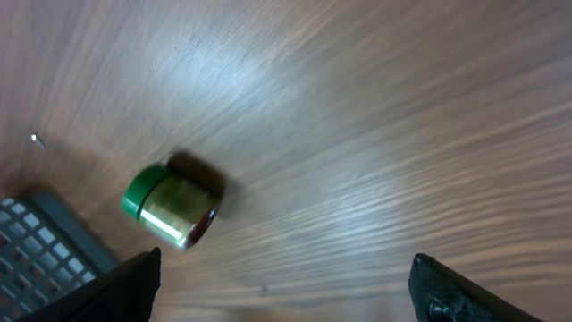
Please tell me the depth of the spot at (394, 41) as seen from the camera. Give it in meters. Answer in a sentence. From the lens, the spot at (394, 41) is about 0.189 metres away.
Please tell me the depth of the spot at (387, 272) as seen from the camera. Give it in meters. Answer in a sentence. From the lens, the spot at (387, 272) is about 0.298 metres away.
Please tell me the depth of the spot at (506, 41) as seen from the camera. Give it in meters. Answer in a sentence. From the lens, the spot at (506, 41) is about 0.167 metres away.
